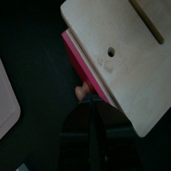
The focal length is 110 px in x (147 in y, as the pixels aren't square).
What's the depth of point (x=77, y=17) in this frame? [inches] Close to 5.1 inches.
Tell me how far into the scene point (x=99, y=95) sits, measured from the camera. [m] Roughly 0.124 metres from the viewpoint.
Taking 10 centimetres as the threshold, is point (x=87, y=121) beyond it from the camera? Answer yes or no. No
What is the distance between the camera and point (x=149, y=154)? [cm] It's about 21.0 centimetres away.
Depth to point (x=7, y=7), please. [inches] Somewhere near 10.1 inches.
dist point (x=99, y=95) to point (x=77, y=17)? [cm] It comes to 7.6 centimetres.
